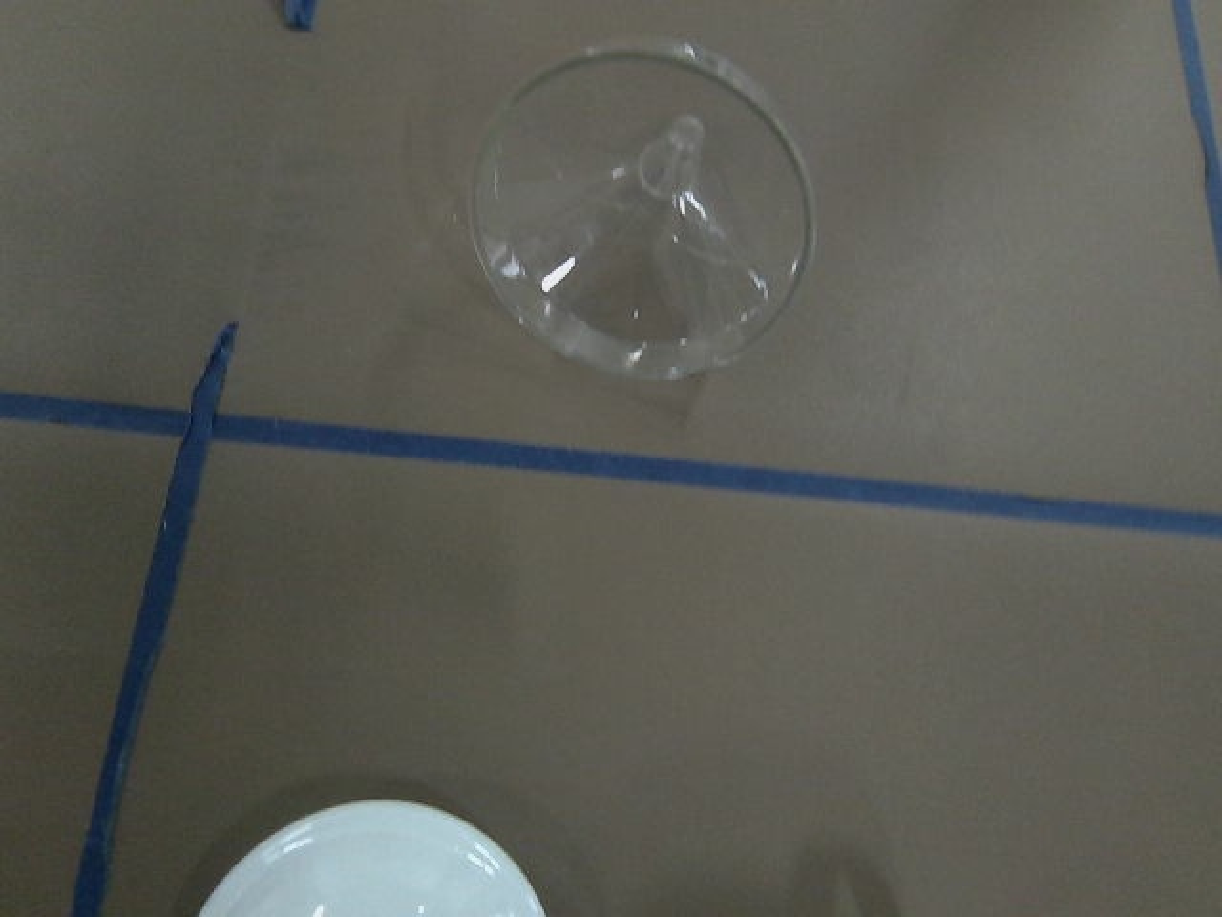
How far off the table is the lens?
It's 31.4 centimeters up.
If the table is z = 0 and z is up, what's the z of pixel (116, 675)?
It's 0.0 centimeters up.
